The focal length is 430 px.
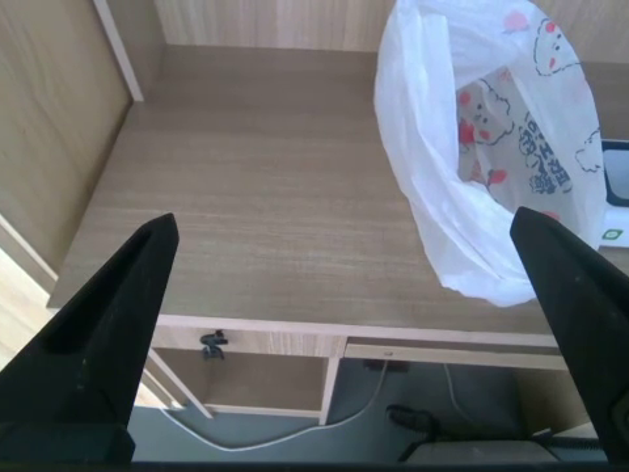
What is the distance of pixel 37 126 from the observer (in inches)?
16.46

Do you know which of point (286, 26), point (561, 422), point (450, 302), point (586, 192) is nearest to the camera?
point (586, 192)

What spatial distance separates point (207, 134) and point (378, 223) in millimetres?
248

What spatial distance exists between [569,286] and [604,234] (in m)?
0.432

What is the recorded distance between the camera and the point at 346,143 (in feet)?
1.826

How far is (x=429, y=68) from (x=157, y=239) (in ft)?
1.107

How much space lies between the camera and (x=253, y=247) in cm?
46.0

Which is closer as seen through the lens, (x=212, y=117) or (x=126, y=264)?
(x=126, y=264)

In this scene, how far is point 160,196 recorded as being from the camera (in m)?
0.495

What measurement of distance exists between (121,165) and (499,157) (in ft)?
1.484

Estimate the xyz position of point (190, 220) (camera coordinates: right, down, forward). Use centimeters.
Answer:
(-13.8, -1.6, 47.7)

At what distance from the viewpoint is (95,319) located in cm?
9.1

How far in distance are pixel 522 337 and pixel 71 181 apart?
50.1cm

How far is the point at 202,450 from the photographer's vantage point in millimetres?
943

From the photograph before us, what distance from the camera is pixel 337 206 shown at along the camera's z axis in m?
0.497

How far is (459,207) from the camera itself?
14.12 inches

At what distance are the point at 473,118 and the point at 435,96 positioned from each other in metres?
0.210

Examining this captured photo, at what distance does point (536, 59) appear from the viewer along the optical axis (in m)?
0.475

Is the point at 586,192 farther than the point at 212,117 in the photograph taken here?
No

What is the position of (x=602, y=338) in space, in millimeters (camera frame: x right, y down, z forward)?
(60, 22, 92)

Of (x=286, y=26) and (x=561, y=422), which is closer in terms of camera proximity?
(x=286, y=26)

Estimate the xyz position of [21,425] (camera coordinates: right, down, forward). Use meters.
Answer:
(-0.046, 0.030, 0.066)

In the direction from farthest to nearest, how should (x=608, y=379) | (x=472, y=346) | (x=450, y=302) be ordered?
(x=472, y=346) → (x=450, y=302) → (x=608, y=379)
